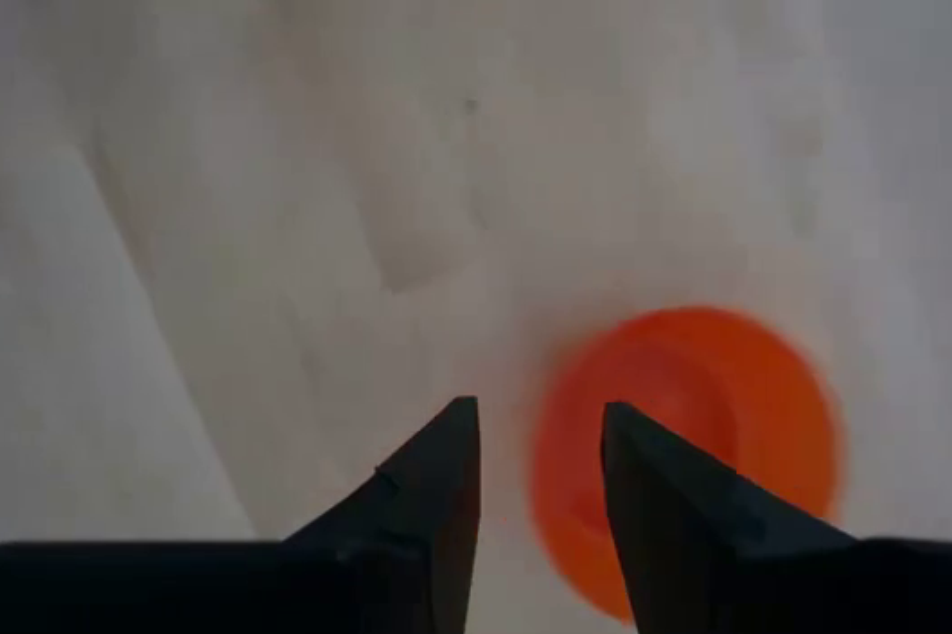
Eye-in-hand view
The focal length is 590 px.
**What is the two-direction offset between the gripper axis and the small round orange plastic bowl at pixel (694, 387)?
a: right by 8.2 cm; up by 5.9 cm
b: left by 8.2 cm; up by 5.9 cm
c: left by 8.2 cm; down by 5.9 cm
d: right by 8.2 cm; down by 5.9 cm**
d: right by 8.2 cm; down by 5.9 cm

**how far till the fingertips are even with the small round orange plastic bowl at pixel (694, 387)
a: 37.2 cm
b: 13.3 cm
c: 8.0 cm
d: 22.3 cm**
b: 13.3 cm

